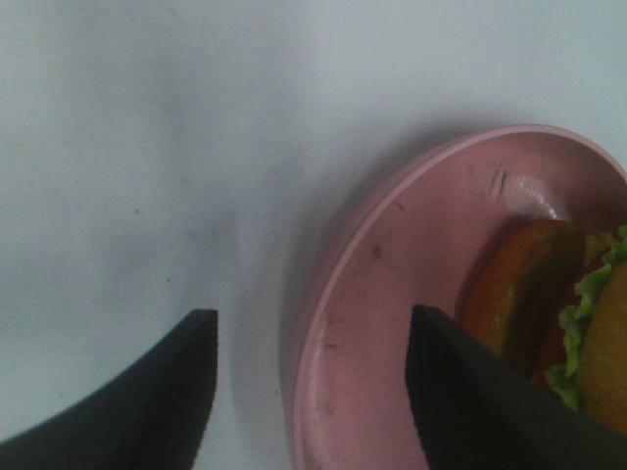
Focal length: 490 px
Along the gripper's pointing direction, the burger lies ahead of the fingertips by 68 mm.
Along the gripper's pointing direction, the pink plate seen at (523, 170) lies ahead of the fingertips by 95 mm.
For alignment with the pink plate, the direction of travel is right.
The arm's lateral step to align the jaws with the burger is 94 mm right.
